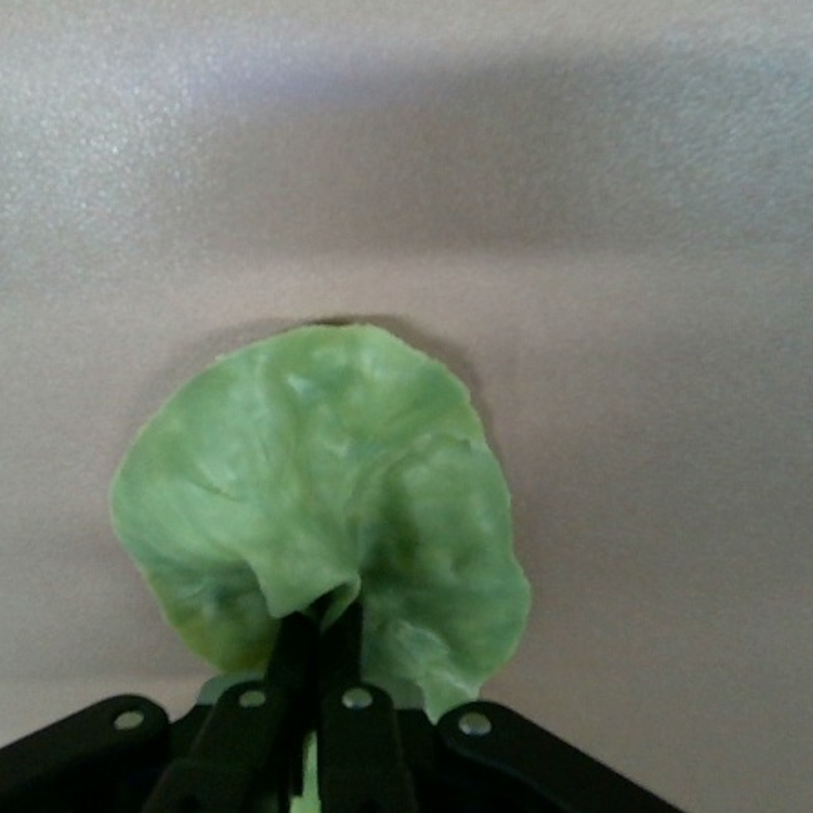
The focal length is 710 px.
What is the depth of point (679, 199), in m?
0.129
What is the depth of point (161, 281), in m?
0.135
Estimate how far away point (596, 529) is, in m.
0.152
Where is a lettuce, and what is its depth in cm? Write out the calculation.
Position in the image: (321, 463)
Edge pixels: (165, 608), (496, 463)
Size in pixels = sqrt((496 - 165)^2 + (608 - 463)^2) = 361 px
Physical size: about 7.4 cm
Depth = focal length * physical size / size in pixels = 710 * 7.4 / 361 = 14.6 cm
